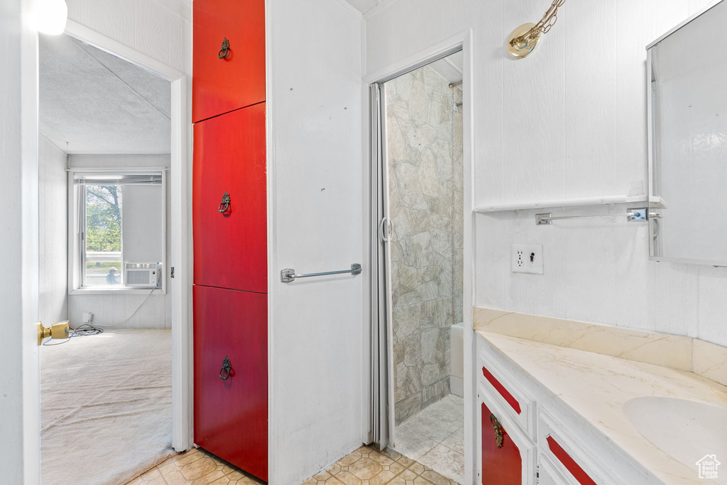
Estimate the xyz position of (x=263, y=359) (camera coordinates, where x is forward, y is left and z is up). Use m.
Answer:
(1.66, 0.46, -0.54)

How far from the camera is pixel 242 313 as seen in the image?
175cm

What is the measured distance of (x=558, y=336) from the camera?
1.34m

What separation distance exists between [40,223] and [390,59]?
4.60 metres

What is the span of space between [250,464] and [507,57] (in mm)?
2148

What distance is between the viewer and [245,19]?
1716mm

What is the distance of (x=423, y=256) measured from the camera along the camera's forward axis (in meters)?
2.55

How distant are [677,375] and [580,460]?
51 cm

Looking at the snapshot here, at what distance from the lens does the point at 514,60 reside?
1.48m

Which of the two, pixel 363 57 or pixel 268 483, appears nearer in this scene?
pixel 268 483

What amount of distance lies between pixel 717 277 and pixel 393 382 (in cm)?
156

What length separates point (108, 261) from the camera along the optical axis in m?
4.97

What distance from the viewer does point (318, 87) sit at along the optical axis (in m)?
1.83

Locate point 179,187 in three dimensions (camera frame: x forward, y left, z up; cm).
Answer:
(197, 100, 30)

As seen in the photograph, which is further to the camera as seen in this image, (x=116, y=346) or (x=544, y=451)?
(x=116, y=346)

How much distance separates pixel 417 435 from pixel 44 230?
16.1 ft

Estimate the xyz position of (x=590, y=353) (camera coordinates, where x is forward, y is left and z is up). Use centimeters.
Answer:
(125, -78, -38)

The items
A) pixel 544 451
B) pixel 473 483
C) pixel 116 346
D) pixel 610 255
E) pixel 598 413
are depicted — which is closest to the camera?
pixel 598 413

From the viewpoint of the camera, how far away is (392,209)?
88.6 inches

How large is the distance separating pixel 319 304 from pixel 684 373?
1389 mm

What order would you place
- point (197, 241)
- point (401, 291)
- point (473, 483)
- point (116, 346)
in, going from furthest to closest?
point (116, 346), point (401, 291), point (197, 241), point (473, 483)

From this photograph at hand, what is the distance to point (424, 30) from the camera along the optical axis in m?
1.78

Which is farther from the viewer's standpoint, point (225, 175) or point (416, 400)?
point (416, 400)
